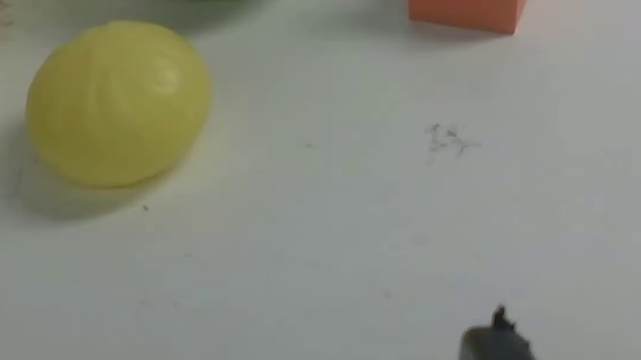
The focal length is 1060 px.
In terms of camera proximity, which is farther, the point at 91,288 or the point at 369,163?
the point at 369,163

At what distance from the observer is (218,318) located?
0.899 feet

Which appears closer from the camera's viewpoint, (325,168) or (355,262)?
(355,262)

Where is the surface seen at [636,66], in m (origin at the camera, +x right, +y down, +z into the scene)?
(0.094, -0.034, 0.331)

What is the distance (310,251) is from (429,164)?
1.81 inches

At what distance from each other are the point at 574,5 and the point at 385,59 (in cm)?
6.4

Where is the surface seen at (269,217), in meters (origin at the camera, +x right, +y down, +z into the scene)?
(-0.014, 0.011, 0.297)

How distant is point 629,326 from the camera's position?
26.6 cm

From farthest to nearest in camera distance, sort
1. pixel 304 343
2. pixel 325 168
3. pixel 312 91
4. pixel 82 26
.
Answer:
pixel 82 26 → pixel 312 91 → pixel 325 168 → pixel 304 343

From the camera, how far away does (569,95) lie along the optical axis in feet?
1.063

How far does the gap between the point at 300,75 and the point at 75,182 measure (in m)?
0.080

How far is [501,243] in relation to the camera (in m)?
0.286

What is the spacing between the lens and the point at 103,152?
0.291m

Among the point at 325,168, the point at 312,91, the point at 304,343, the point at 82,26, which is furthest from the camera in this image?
the point at 82,26

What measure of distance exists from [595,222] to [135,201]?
12.6 centimetres

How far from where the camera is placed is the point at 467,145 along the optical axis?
0.312 m

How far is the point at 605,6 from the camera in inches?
13.83

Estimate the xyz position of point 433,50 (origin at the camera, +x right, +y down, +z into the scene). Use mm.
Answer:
(35, -41, 342)

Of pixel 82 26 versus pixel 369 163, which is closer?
pixel 369 163

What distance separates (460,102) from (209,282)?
0.319ft

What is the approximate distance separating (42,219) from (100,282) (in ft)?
0.104

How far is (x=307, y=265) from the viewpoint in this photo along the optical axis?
0.933ft

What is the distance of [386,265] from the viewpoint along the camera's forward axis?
283mm
